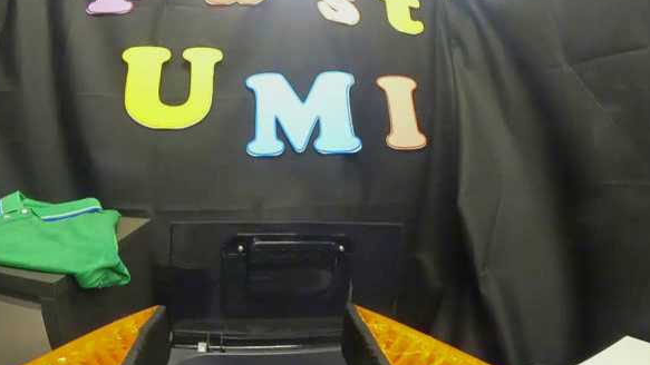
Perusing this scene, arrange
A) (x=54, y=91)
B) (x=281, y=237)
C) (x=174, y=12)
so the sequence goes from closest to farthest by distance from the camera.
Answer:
(x=281, y=237), (x=54, y=91), (x=174, y=12)

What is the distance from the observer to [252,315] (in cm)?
52.1

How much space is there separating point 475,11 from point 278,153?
1.066m

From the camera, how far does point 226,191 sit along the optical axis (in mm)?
1065

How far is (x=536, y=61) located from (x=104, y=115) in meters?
1.422

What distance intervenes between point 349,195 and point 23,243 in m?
0.993

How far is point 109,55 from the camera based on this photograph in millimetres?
974

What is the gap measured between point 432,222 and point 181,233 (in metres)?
0.995

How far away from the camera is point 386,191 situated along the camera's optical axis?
48.15 inches

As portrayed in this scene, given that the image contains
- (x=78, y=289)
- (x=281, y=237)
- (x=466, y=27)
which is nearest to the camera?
(x=78, y=289)

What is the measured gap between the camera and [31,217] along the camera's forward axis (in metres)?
0.358

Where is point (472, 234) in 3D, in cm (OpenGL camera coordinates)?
(47.3, -18.9, -109.1)

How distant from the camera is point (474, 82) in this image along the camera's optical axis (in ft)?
4.133

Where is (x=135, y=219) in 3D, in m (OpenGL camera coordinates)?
(-0.280, -0.067, -0.491)

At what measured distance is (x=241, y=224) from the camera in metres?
0.509

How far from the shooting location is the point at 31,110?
2.744 feet

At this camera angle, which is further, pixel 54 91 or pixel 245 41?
pixel 245 41

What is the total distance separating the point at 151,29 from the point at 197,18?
0.171 metres

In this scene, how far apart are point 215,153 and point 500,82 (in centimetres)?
101.8

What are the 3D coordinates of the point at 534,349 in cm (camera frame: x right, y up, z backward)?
(64.3, -56.1, -83.5)

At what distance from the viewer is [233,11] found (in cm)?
113.0

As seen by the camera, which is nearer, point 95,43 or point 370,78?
point 95,43
